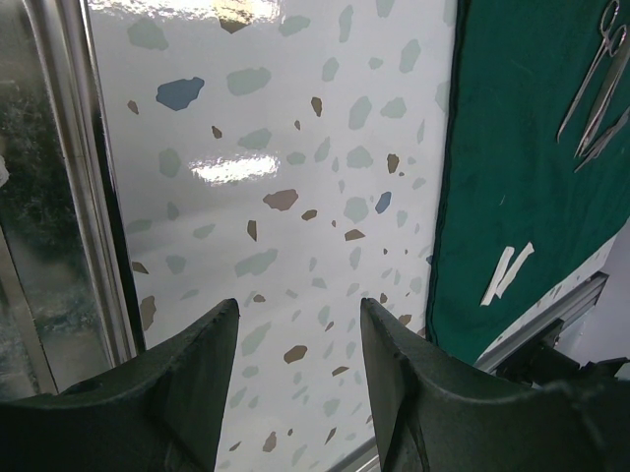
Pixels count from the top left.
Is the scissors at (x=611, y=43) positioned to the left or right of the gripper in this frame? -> right
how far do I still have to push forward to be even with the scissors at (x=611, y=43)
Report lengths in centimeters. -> 29.3 cm
